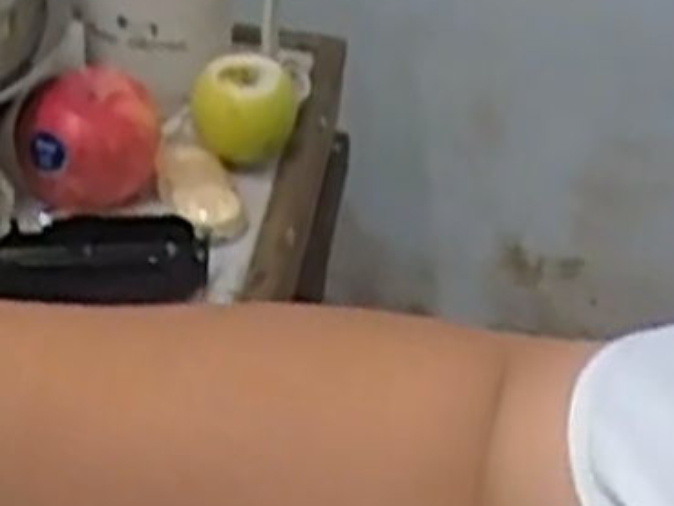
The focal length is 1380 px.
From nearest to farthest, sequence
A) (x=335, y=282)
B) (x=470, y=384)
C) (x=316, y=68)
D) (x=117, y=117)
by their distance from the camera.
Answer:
1. (x=470, y=384)
2. (x=117, y=117)
3. (x=316, y=68)
4. (x=335, y=282)

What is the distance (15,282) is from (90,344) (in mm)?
349

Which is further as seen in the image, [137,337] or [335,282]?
[335,282]

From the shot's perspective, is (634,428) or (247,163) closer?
(634,428)

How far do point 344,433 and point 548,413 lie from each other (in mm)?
59

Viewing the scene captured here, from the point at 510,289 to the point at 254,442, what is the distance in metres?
1.16

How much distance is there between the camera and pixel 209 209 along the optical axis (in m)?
0.69

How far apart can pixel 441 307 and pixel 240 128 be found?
2.540ft

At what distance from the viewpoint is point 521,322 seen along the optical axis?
1.50 meters

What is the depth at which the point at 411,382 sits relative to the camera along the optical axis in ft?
1.12

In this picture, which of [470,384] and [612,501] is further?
[470,384]

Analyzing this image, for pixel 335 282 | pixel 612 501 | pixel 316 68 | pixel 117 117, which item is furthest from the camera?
pixel 335 282

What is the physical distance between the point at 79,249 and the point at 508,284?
0.85 m

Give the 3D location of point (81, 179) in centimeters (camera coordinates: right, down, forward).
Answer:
(-12.8, -3.7, 68.9)

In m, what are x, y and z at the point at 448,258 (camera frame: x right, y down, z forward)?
(0.116, 0.006, 1.441)

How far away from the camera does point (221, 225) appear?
2.252 feet

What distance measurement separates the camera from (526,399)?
0.36 metres

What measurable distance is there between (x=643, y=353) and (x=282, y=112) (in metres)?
0.43

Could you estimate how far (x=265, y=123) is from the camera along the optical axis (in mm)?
731

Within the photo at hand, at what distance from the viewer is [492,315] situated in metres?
1.49

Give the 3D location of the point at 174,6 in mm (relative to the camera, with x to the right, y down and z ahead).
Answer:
(-86, -131, 732)

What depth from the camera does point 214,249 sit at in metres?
0.67

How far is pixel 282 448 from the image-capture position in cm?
32.4
